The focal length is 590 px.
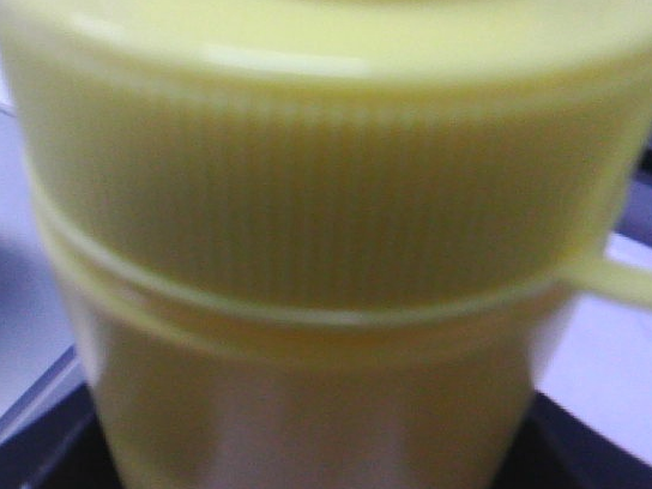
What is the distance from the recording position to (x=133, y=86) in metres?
0.070

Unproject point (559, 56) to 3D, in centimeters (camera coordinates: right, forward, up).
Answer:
(5.6, 14.5, 4.5)

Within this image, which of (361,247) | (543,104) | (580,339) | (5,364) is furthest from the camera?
(580,339)

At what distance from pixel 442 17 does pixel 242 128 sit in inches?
2.94

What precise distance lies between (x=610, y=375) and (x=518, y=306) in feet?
0.624

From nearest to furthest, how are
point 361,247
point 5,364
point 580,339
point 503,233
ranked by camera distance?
point 361,247, point 503,233, point 5,364, point 580,339

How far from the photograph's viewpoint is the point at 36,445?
0.056m

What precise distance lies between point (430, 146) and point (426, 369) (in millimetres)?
25

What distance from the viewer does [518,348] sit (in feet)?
0.421

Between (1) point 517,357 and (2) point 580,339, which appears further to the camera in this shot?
(2) point 580,339

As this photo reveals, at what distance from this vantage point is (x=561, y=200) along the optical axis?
0.467ft

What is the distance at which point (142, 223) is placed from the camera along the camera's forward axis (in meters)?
0.065

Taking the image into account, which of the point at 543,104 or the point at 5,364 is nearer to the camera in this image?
the point at 543,104

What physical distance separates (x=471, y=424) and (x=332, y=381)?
0.016 meters

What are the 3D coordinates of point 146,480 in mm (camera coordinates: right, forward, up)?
(-21, 70, -28)

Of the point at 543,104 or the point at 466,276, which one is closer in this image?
the point at 466,276

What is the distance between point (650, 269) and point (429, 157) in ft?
1.053

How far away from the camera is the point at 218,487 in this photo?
68 millimetres

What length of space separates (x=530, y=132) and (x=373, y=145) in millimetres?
61

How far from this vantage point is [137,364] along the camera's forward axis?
2.19 inches

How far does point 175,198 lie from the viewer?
0.062 metres

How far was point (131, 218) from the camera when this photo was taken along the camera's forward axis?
0.066 metres

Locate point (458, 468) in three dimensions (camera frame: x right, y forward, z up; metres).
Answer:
(0.016, 0.073, -0.027)
